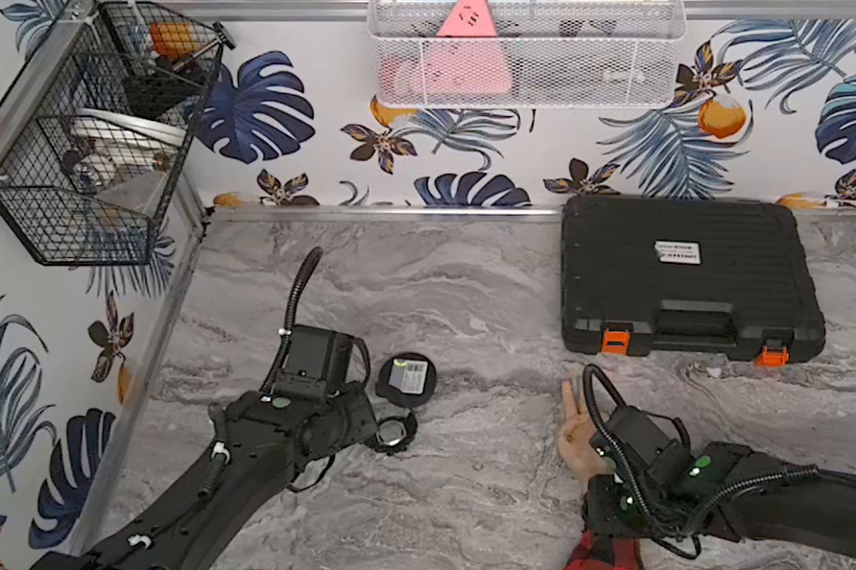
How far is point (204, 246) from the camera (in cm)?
122.6
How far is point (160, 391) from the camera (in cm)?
102.2
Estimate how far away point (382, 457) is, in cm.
95.5
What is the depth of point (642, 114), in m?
1.12
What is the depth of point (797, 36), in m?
1.01
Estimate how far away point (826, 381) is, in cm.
103.4
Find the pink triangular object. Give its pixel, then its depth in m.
(468, 45), 0.941 m
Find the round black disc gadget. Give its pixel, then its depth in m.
(408, 379), 1.013 m
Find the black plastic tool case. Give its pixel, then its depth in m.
(713, 277), 1.065 m
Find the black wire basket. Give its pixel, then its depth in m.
(79, 163), 0.853 m
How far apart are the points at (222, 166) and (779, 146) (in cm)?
93.3
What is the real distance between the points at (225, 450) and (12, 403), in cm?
41.9
